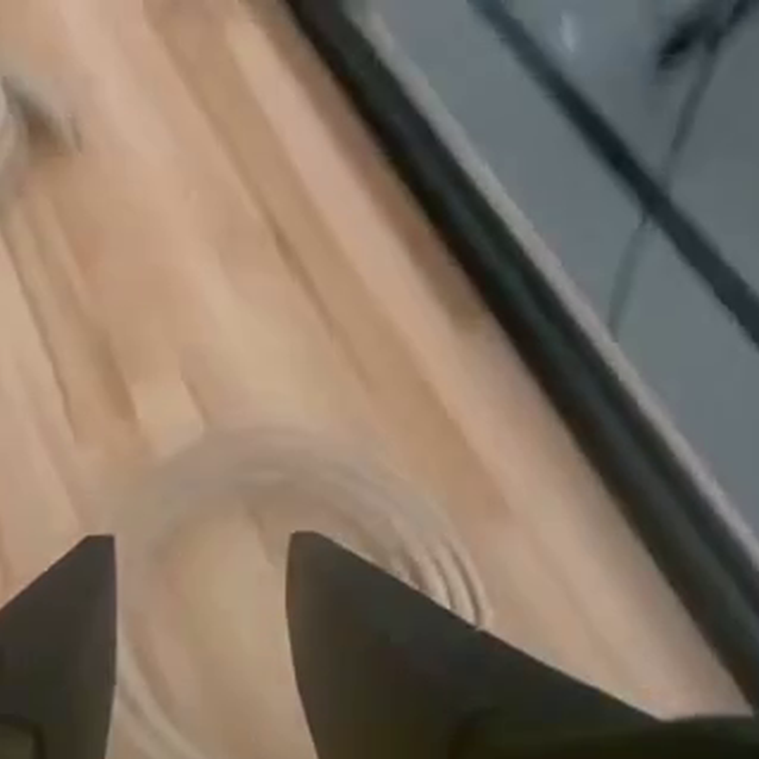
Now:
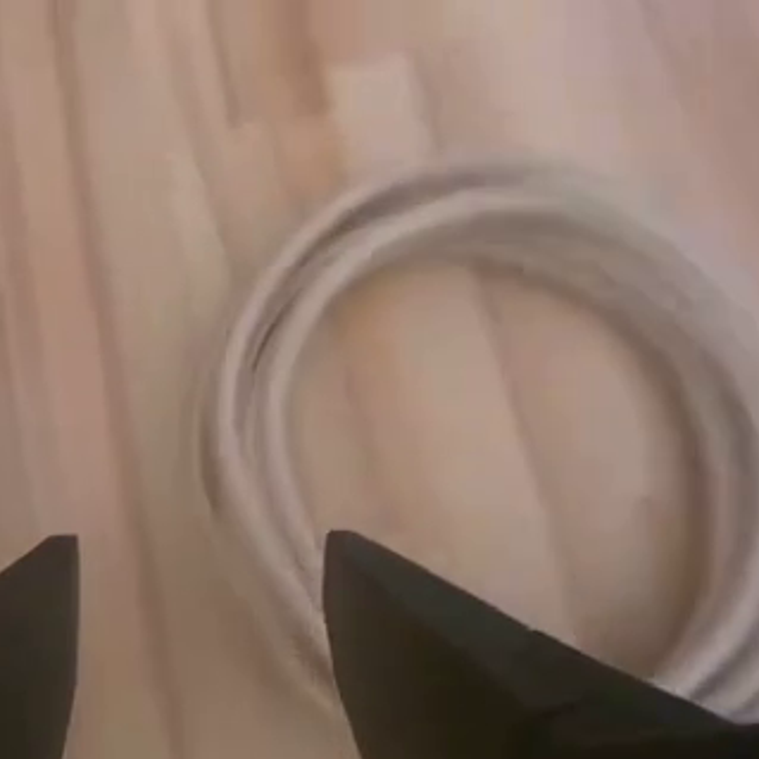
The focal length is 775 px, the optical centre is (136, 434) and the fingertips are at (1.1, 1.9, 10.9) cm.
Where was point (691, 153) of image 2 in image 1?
[368, 404]
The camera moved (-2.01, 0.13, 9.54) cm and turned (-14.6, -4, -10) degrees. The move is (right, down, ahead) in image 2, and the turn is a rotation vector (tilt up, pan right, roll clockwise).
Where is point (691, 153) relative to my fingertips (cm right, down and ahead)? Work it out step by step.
Match in image 1: (368, 404)
Lens distortion: small
With the camera's turn undone = (368, 404) rotated by (14.6, 4, 10) degrees = (458, 247)
Parallax in x = 458 - 691 = -233 px
Pixels from centre = 458 - 136 = 322 px
Depth = (focal length · move right - pixels from centre · move ahead) / parallax = (775 · (-2.01) - 322 · 9.54) / (-233) = (-1557.75 - 3071.88) / (-233) = -4629.63 / (-233) = 19.9 cm
Right of the camera ≈ 14.5 cm
Down from the camera ≈ -7.3 cm
Offset = (right, down, depth) - fingertips = (14.5, -7.3, 19.9) - (1.1, 1.9, 10.9) = (13.4, -9.2, 9.0) cm
Between the fingers? no
